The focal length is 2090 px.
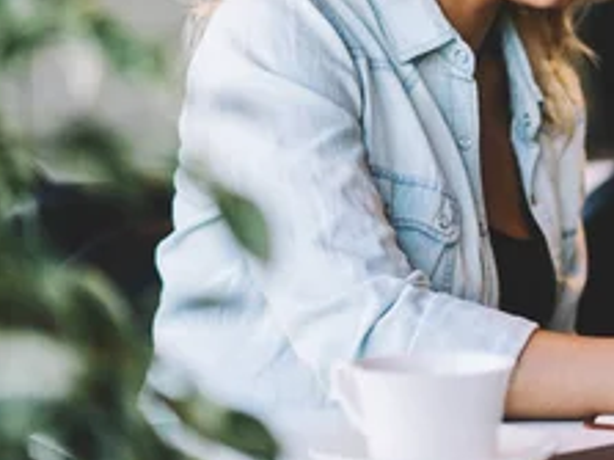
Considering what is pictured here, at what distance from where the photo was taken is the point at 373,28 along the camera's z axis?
212 cm

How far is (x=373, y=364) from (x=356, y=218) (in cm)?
34

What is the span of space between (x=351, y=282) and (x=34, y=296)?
1118 millimetres

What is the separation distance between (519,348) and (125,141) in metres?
1.10

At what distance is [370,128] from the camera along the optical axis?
6.82 ft

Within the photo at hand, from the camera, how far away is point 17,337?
74 centimetres

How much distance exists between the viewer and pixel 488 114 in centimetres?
234

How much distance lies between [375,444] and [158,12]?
12.1ft

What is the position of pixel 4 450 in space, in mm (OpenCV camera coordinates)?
(-106, 77, 741)

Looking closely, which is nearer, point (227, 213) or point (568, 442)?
point (227, 213)

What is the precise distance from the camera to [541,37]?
95.2 inches

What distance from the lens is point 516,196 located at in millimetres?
2315

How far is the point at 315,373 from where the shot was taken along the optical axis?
1929 mm

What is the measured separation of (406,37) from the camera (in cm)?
213

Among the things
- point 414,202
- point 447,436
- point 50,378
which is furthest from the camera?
point 414,202

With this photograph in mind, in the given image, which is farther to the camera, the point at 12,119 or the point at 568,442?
the point at 568,442

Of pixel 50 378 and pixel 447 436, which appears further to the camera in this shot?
pixel 447 436

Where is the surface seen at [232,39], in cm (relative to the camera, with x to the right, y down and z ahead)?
(-7, -19, 205)

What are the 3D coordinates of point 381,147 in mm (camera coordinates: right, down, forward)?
(74, -82, 2082)

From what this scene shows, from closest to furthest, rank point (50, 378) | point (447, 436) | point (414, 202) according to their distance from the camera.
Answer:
point (50, 378), point (447, 436), point (414, 202)

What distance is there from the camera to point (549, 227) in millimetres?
2324

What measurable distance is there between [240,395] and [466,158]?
1.22ft

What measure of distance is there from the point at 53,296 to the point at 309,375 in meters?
1.21
